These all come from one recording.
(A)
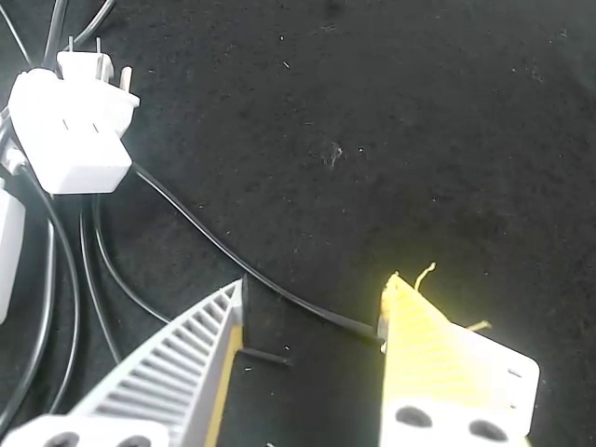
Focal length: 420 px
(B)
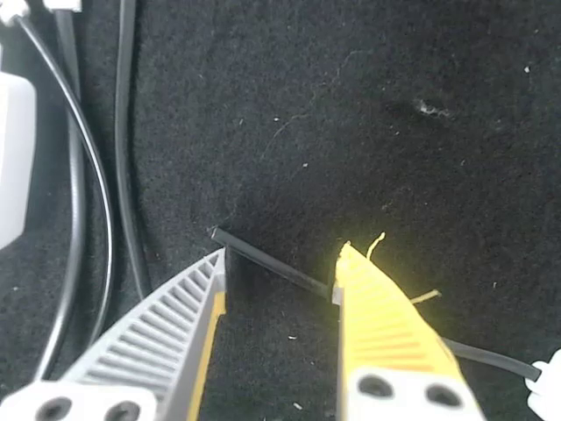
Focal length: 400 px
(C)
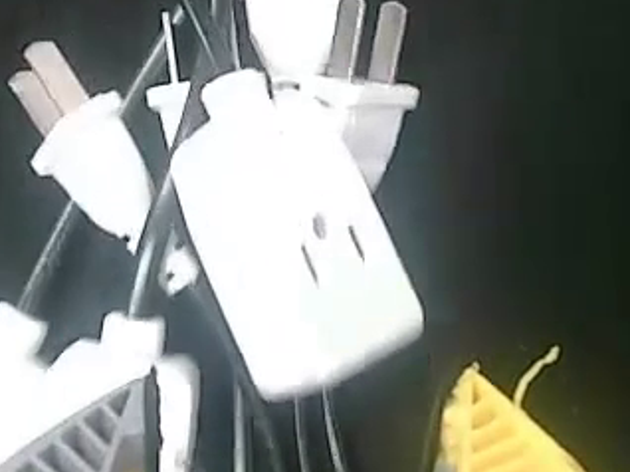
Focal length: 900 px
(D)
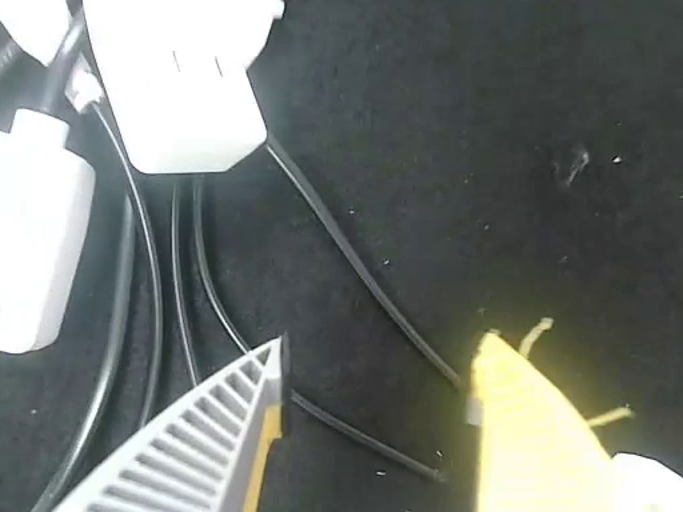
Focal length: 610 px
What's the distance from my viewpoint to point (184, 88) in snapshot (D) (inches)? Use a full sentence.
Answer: Seen from the camera, point (184, 88) in snapshot (D) lies at a depth of 5.7 inches.
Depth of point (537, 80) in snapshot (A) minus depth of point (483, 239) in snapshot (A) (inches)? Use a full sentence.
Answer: Point (537, 80) in snapshot (A) is farther from the camera than point (483, 239) in snapshot (A) by 2.3 inches.
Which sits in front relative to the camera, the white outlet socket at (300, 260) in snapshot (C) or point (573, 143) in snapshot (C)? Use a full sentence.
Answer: Between the white outlet socket at (300, 260) in snapshot (C) and point (573, 143) in snapshot (C), the one more in the foreground is the white outlet socket at (300, 260) in snapshot (C).
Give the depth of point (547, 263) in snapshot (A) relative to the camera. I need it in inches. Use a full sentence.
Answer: From the lens, point (547, 263) in snapshot (A) is about 8.3 inches away.
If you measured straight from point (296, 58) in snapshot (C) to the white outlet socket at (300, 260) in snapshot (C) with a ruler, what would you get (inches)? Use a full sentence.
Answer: The distance from point (296, 58) in snapshot (C) to the white outlet socket at (300, 260) in snapshot (C) is 1.8 inches.
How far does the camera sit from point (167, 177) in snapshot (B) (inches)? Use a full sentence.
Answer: Along the camera's viewing axis, point (167, 177) in snapshot (B) is 5.1 inches out.
